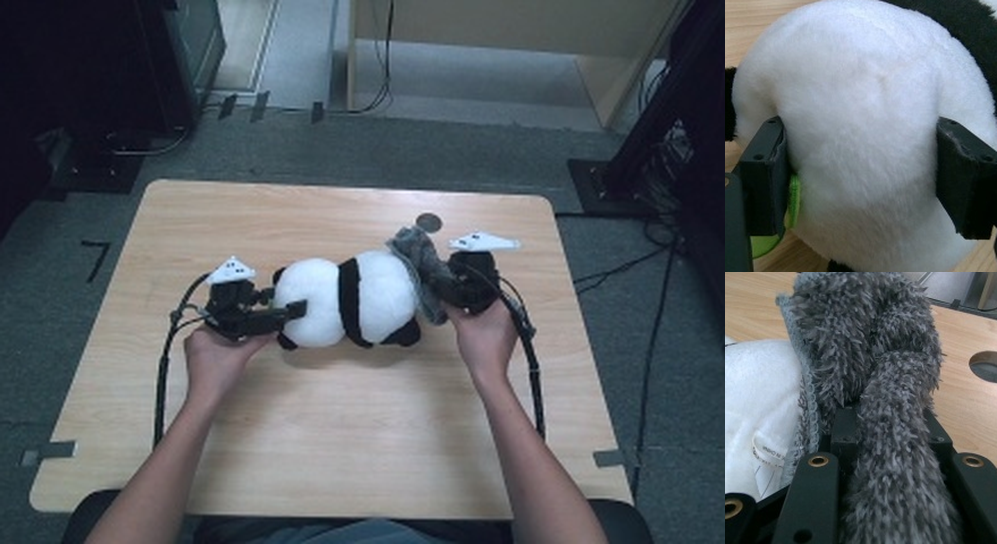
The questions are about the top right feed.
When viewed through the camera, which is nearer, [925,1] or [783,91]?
[783,91]

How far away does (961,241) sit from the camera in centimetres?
9.5

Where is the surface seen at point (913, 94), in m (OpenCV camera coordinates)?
(0.016, -0.013, 0.086)

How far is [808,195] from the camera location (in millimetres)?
88

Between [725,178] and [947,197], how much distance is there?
0.206 feet

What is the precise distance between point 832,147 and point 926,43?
52 millimetres

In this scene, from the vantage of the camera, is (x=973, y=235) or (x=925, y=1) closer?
(x=973, y=235)

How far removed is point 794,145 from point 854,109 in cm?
2.5

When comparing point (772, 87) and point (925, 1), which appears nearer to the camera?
point (772, 87)

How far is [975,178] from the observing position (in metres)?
0.070

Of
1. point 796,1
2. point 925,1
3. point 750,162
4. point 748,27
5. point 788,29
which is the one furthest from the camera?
point 796,1

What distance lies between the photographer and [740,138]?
11.9 cm

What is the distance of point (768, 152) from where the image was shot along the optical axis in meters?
0.074

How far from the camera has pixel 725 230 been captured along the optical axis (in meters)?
0.052

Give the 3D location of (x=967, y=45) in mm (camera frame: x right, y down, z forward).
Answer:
(46, -39, 121)

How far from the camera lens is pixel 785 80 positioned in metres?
0.089

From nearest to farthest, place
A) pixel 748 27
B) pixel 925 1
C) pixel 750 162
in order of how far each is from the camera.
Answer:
pixel 750 162
pixel 925 1
pixel 748 27

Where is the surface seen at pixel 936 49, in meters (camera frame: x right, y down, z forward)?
(0.027, -0.032, 0.101)

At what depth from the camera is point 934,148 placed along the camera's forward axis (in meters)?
0.089

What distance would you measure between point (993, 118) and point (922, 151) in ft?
0.168

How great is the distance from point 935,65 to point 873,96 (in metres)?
0.029

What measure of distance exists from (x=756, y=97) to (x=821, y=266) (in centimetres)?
10.1

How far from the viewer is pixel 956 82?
10.2cm
